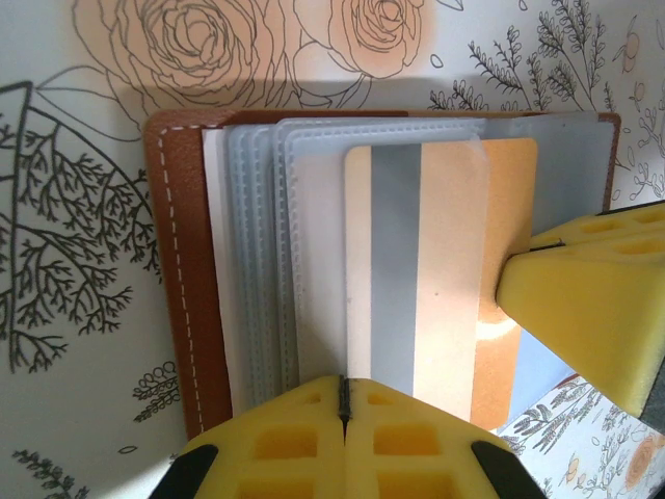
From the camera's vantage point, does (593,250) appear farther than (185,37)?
Yes

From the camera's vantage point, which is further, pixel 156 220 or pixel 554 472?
pixel 554 472

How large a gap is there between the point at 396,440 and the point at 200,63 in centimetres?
7.7

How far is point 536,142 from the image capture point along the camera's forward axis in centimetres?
10.4

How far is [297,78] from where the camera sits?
85 mm

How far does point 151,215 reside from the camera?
76 millimetres

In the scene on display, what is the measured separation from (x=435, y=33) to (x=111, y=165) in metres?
0.08

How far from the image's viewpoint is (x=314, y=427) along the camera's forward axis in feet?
0.23

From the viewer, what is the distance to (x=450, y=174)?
9.2 centimetres

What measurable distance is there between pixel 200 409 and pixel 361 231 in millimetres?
50

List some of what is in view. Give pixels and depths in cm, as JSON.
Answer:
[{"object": "gold-tan card", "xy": [447, 270], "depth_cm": 9.9}]

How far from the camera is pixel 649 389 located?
0.08 m

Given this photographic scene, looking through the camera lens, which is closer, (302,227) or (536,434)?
(302,227)

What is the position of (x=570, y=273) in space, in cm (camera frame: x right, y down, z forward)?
(5.4, 0.5, 9.2)

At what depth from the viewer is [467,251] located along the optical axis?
3.93 inches

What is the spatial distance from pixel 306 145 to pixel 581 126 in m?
0.10

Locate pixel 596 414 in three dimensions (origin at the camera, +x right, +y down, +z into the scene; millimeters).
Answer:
(140, 88, 214)

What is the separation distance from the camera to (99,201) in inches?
2.77
